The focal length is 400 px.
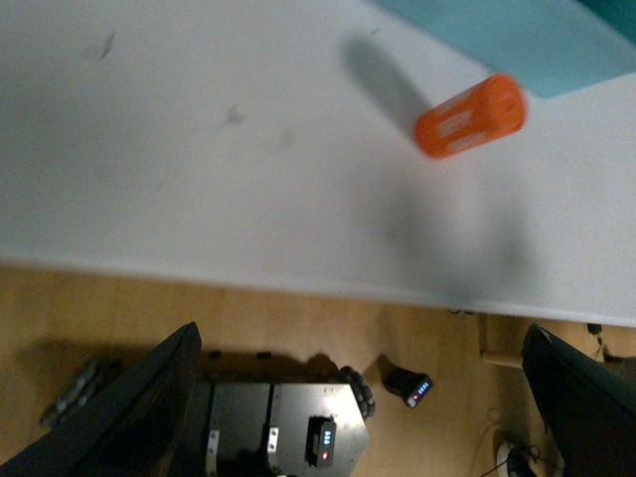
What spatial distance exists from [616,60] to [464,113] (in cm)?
18.0

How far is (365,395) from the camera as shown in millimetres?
1098

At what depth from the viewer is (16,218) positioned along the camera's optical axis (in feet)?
0.728

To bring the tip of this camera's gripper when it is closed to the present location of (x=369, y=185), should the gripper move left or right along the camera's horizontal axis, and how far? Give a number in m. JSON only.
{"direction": "right", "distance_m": 0.034}

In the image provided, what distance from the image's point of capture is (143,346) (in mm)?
928

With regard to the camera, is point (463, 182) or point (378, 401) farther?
point (378, 401)

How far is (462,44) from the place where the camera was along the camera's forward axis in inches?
14.74

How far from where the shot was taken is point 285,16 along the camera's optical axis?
30.9 cm

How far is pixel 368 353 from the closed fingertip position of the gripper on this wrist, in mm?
1159

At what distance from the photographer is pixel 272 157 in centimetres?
29.4

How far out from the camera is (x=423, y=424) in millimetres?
1289

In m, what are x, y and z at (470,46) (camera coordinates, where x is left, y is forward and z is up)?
(-0.145, 0.374, 0.188)

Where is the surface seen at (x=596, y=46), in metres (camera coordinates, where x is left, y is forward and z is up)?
(-0.243, 0.342, 0.172)

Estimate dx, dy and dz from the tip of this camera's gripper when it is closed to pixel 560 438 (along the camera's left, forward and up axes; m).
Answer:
(-0.044, -0.016, -0.021)

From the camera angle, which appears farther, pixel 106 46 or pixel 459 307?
pixel 459 307

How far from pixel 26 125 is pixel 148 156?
0.067 meters

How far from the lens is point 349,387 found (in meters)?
1.026

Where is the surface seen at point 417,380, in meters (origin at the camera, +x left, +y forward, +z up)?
(-0.297, 1.173, -0.403)

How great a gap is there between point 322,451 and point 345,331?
1.122 ft

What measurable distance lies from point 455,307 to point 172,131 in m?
0.279

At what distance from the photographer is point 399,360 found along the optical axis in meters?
1.263

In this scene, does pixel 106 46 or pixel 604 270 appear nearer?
pixel 106 46

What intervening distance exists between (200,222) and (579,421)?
23.4cm

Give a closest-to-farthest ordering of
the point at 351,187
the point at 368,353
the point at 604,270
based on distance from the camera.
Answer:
1. the point at 351,187
2. the point at 604,270
3. the point at 368,353

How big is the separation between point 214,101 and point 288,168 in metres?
0.070

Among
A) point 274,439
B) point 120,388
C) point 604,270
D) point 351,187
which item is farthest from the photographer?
point 274,439

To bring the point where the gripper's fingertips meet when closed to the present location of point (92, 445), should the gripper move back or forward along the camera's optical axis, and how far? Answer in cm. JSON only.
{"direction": "back", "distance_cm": 4.0}
